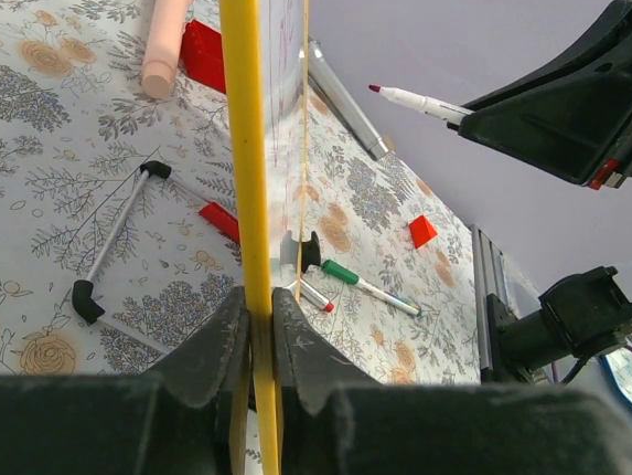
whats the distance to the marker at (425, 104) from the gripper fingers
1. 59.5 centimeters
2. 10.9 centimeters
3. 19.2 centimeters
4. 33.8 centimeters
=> 3
